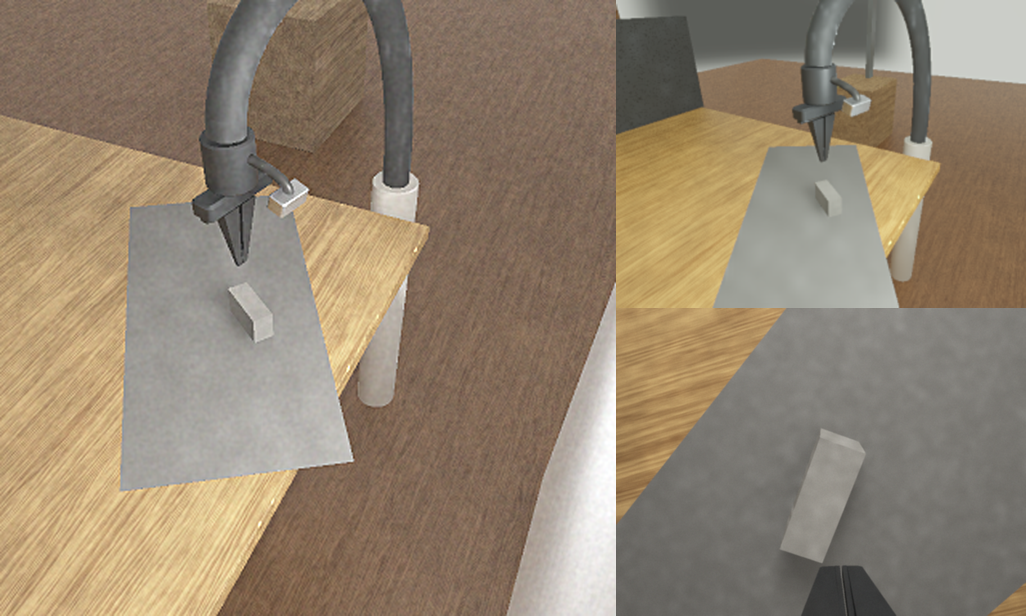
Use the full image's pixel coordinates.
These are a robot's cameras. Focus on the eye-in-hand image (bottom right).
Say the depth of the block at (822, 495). Around 223 mm.
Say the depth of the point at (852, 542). Around 281 mm.
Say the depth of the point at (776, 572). Around 288 mm.
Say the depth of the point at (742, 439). Around 261 mm.
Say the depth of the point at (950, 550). Around 282 mm.
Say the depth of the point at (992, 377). Around 248 mm.
